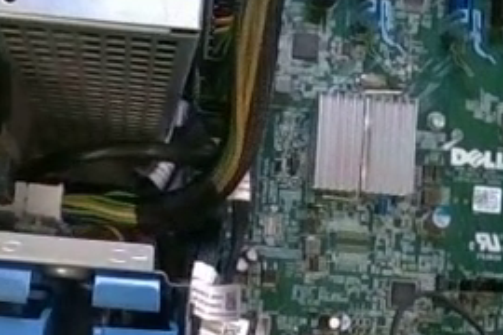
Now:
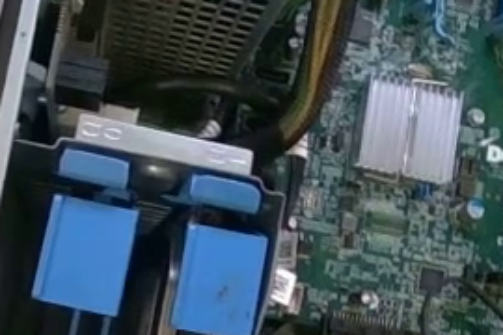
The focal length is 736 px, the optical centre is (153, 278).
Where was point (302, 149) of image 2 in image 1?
[243, 192]
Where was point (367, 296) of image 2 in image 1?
[336, 319]
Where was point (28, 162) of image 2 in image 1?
out of view
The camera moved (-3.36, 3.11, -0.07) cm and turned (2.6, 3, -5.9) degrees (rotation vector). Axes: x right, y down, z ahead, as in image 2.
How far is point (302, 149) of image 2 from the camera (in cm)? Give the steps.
Same point in image 1: (243, 192)
Lens distortion: small
With the camera's turn undone = (243, 192) rotated by (-2.6, -3, 5.9) degrees = (210, 234)
Disparity in x = 210 - 302 = -92 px
Pixels from centre = 210 - 153 = 57 px
Depth = (focal length · move right - pixels from centre · move ahead) / disparity = (736 · (-3.36) - 57 · (-0.07)) / (-92) = (-2472.96 - (-3.99)) / (-92) = -2468.97 / (-92) = 26.8 cm
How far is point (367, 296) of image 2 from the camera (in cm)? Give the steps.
Same point in image 1: (336, 319)
Lens distortion: small
With the camera's turn undone = (336, 319) rotated by (-2.6, -3, 5.9) degrees = (289, 368)
Disparity in x = 289 - 367 = -78 px
Pixels from centre = 289 - 153 = 136 px
Depth = (focal length · move right - pixels from centre · move ahead) / disparity = (736 · (-3.36) - 136 · (-0.07)) / (-78) = (-2472.96 - (-9.52)) / (-78) = -2463.44 / (-78) = 31.6 cm
